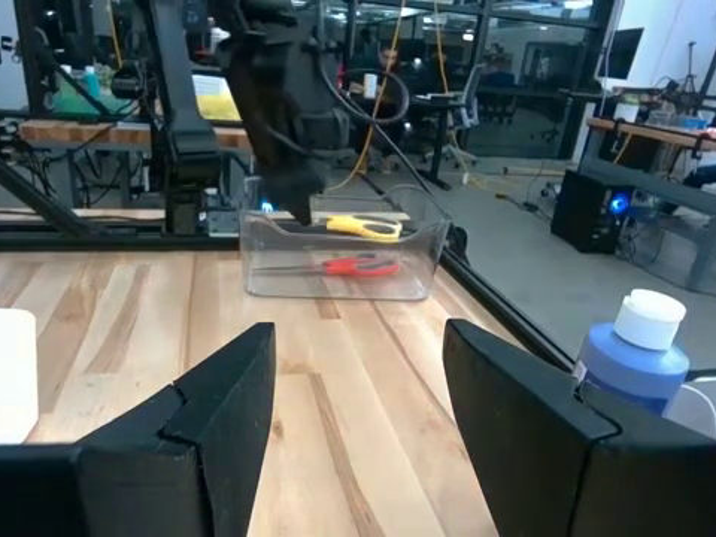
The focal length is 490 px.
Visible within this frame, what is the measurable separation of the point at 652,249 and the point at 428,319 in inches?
133.74

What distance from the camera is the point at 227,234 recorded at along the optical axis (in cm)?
69.7

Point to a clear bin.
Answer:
(342,257)

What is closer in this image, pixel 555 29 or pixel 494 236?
pixel 494 236

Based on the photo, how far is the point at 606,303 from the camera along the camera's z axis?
2.644 metres

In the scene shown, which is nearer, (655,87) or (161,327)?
(161,327)

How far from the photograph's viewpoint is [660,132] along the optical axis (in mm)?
3113

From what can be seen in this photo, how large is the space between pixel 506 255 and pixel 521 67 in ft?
7.395

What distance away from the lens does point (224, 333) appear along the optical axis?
19.75 inches

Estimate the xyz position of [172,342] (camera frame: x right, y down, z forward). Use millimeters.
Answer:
(-188, 75, 477)

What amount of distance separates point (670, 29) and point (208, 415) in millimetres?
4715

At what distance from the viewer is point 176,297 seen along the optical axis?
560 millimetres

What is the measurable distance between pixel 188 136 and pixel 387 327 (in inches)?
13.87

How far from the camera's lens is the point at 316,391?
0.435 meters

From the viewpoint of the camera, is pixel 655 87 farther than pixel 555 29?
No

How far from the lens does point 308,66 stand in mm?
449

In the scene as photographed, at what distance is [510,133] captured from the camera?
4707 mm

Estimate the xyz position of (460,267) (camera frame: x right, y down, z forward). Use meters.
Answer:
(0.141, -0.001, 0.689)
